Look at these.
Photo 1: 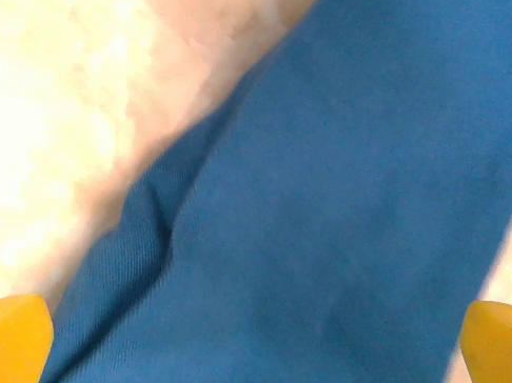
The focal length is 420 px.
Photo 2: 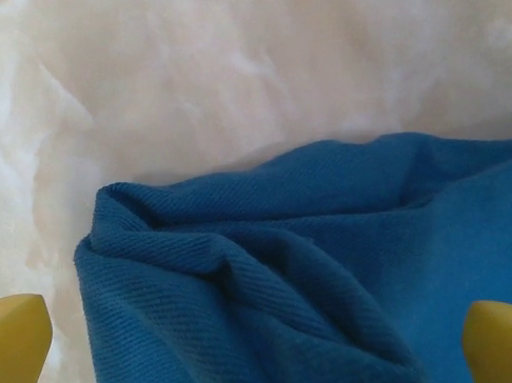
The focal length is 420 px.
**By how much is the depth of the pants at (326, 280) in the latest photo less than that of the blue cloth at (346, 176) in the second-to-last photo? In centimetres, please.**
12.7 cm

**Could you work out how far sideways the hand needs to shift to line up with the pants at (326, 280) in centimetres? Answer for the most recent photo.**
1.9 cm right

